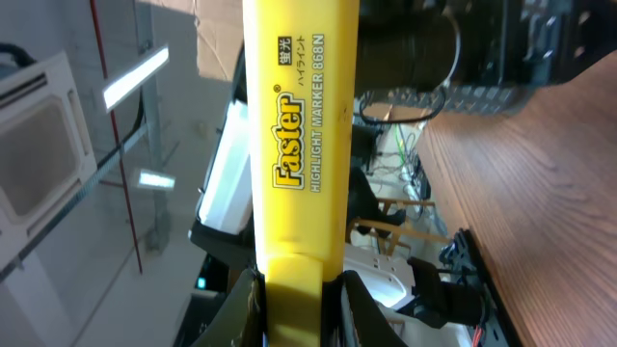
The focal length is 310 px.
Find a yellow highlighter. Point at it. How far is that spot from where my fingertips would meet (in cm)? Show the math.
Where the fingertips would meet: at (304, 287), depth ≈ 9.5 cm
Yellow highlighter: at (301, 32), depth ≈ 6.7 cm
Forward = object depth - fingertip depth = 6.7 - 9.5 = -2.8 cm
Right of the fingertips ≈ -0.1 cm
Down from the fingertips ≈ -6.5 cm
Straight-line distance = √(forward² + right² + down²) = √((-2.8)² + (-0.1)² + (-6.5)²) = 7.1 cm
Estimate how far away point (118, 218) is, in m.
4.089
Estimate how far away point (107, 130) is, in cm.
354.8
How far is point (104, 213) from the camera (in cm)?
383.1
